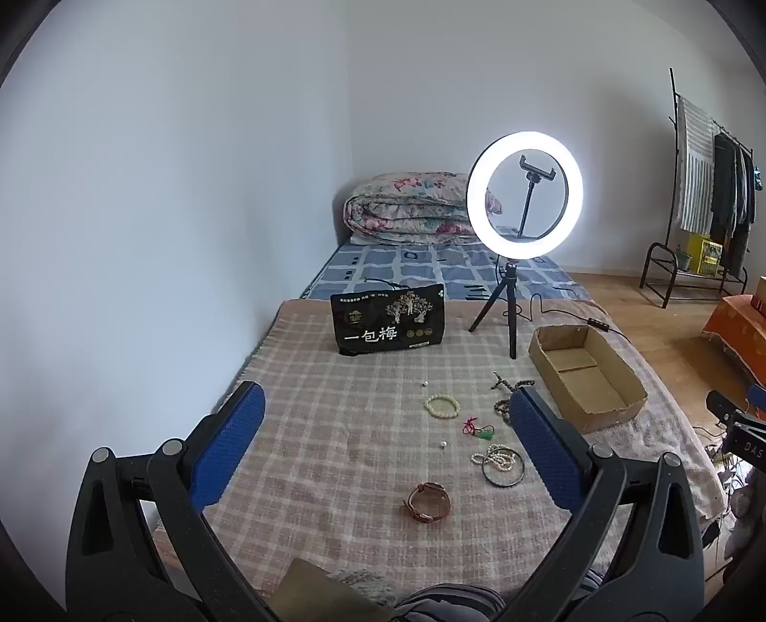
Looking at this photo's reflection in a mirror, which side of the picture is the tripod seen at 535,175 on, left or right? left
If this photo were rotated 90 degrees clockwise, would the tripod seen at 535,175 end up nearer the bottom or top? bottom
